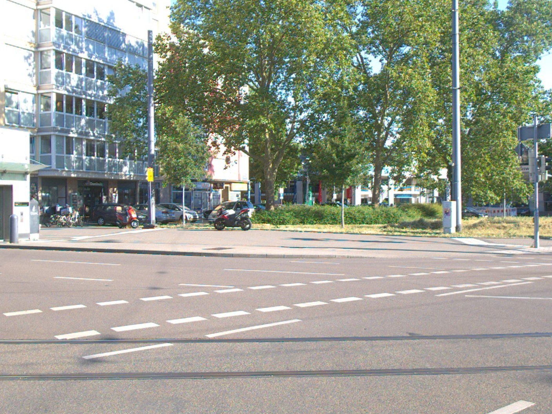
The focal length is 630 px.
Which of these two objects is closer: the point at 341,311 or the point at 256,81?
the point at 341,311

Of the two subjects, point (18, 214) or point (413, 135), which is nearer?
point (18, 214)

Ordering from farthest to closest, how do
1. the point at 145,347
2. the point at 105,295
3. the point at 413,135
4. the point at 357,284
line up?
the point at 413,135 → the point at 357,284 → the point at 105,295 → the point at 145,347

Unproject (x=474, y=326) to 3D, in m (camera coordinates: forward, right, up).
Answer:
(7.64, 2.39, -1.37)

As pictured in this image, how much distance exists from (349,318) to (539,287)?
14.3 feet

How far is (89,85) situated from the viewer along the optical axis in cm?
4564

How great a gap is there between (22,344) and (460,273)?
8.81m

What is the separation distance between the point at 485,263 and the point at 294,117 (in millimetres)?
30936

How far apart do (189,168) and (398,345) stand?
28.0 m

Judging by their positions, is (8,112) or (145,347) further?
(8,112)

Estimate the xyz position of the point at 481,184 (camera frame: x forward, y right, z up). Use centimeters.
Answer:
(4956, 1610, 164)

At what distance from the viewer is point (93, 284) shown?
11531mm

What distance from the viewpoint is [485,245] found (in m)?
22.0

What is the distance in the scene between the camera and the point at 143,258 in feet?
56.6

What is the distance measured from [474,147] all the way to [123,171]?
26.3 m

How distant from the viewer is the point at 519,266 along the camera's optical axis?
14.3m

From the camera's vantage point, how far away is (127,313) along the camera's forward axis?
28.3 feet

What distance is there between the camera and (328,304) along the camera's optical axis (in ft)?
30.2

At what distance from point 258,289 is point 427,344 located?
14.5ft

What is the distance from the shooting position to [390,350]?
6.44 metres

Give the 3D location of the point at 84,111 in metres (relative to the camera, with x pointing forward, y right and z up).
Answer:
(45.03, -13.64, 6.51)

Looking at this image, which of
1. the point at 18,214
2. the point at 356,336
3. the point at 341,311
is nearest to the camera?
the point at 356,336

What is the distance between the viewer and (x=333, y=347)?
6675 millimetres
